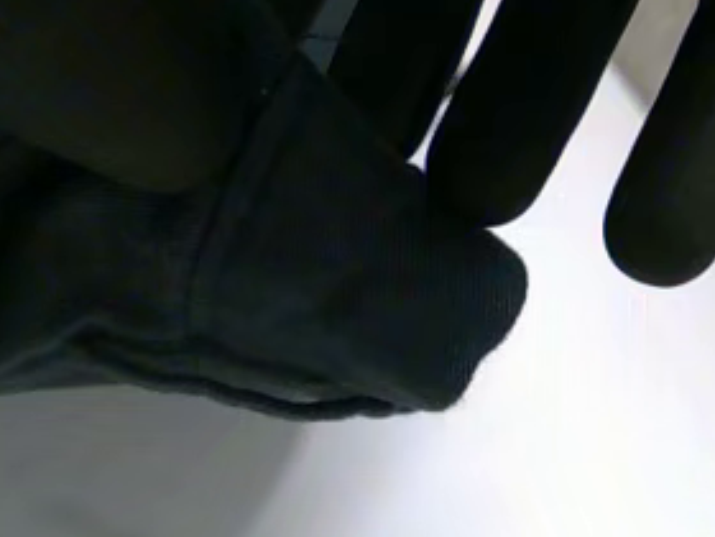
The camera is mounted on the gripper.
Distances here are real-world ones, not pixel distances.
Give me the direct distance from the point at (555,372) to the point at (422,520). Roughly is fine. 12 cm.
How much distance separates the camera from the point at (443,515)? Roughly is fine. 34 cm.
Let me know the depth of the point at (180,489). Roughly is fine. 28 cm.
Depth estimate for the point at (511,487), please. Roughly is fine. 37 cm.
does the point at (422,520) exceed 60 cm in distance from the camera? Nope.
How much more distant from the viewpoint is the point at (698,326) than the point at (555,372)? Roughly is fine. 11 cm.
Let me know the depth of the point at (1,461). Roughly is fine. 25 cm.
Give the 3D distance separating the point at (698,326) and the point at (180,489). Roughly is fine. 34 cm.
